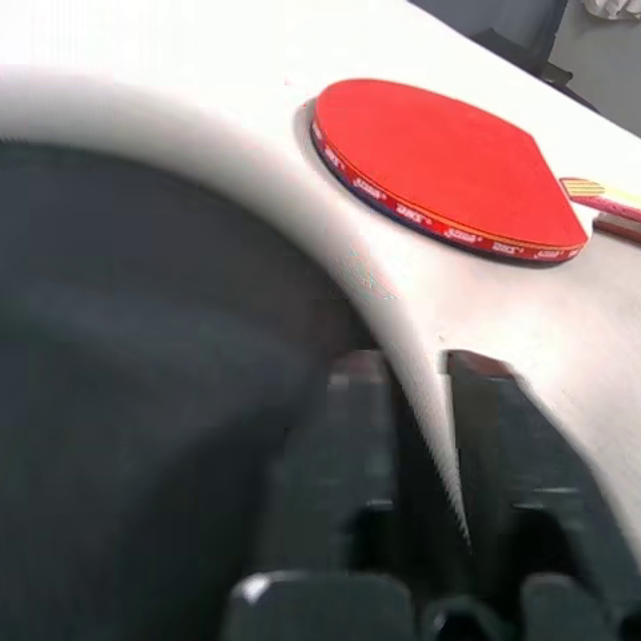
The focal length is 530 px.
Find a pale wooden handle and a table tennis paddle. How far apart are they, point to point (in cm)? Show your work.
Pale wooden handle: pixel (638, 218), depth: about 35.6 cm
Table tennis paddle: pixel (436, 167), depth: about 30.6 cm
Difference in the image plane: about 14.6 cm
Depth difference = 35.6 - 30.6 = 5.0 cm
Straight-line distance = sqrt(difference in the image plane^2 + depth difference^2) = sqrt(14.6^2 + 5.0^2) = 15.4 cm
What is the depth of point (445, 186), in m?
0.293
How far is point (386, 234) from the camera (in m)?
0.268
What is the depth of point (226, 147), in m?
0.267
